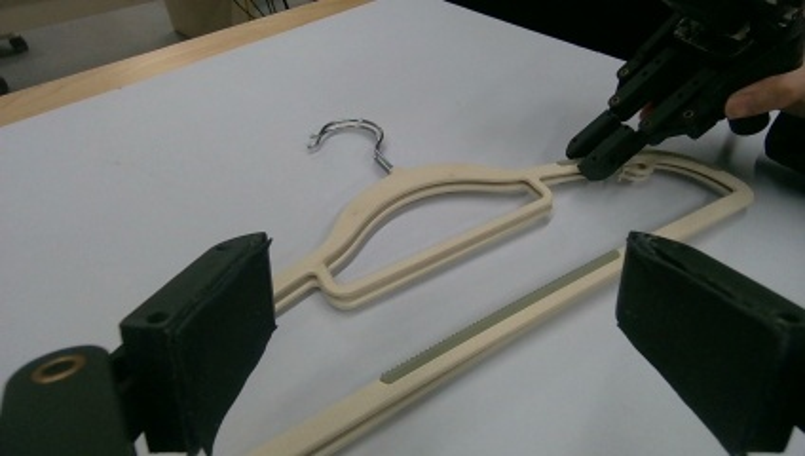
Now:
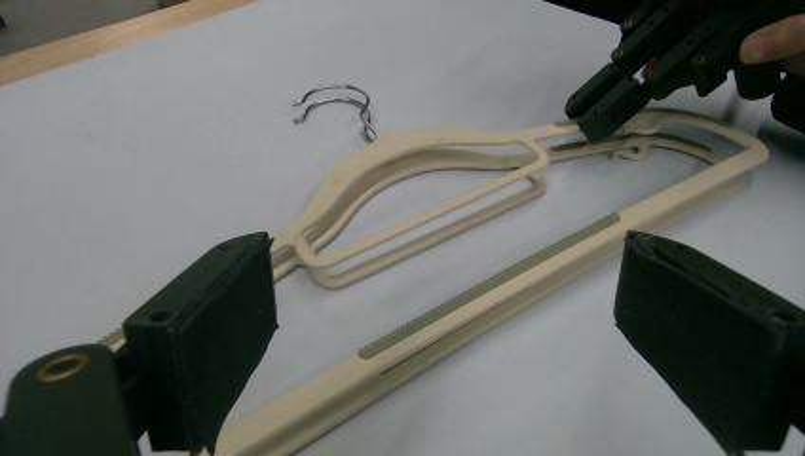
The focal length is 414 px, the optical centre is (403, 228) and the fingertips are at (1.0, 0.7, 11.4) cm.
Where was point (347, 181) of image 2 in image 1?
[365, 213]
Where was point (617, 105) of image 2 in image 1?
[614, 151]
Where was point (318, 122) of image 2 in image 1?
[332, 151]
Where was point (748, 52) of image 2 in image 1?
[733, 108]
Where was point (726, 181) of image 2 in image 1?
[716, 221]
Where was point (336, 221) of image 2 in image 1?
[353, 248]
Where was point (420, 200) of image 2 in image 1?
[433, 229]
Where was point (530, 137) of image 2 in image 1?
[536, 175]
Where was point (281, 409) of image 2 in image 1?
[306, 429]
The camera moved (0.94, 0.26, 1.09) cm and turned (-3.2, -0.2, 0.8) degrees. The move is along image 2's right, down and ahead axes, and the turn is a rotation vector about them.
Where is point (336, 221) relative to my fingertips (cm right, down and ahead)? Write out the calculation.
Same point in image 1: (353, 248)
Lens distortion: small
Corrected for the turn = (353, 248) rotated by (3.2, 0.2, -0.8) degrees = (355, 226)
Disparity in x = 355 - 336 = 19 px
Pixels from centre = 355 - 403 = -48 px
Depth = (focal length * move right - pixels from centre * move ahead) / disparity = (414 * 0.94 - (-48) * 1.09) / 19 = (389.16 - (-52.32)) / 19 = 441.48 / 19 = 23.2 cm
Right of the camera = (x - centre x) * depth / focal length = (336 - 403) * 23.2 / 414 = -3.8 cm
Down from the camera = (y - centre y) * depth / focal length = (221 - 228) * 23.2 / 414 = -0.4 cm
Offset = (right, down, depth) - fingertips = (-3.8, -0.4, 23.2) - (1.0, 0.7, 11.4) = (-4.8, -1.1, 11.8) cm
If I closed now, would that point be between the fingertips? no
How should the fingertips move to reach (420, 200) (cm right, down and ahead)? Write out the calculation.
Same point in image 1: (433, 229)
Lens distortion: small
Corrected for the turn = (433, 229) rotated by (3.2, 0.2, -0.8) degrees = (434, 205)
Disparity in x = 434 - 420 = 14 px
Pixels from centre = 434 - 403 = 31 px
Depth = (focal length * move right - pixels from centre * move ahead) / disparity = (414 * 0.94 - 31 * 1.09) / 14 = (389.16 - 33.79) / 14 = 355.37 / 14 = 25.4 cm
Right of the camera = (x - centre x) * depth / focal length = (420 - 403) * 25.4 / 414 = 1.0 cm
Down from the camera = (y - centre y) * depth / focal length = (200 - 228) * 25.4 / 414 = -1.7 cm
Offset = (right, down, depth) - fingertips = (1.0, -1.7, 25.4) - (1.0, 0.7, 11.4) = (0.0, -2.4, 14.0) cm
If I closed now, would that point be between the fingertips? no
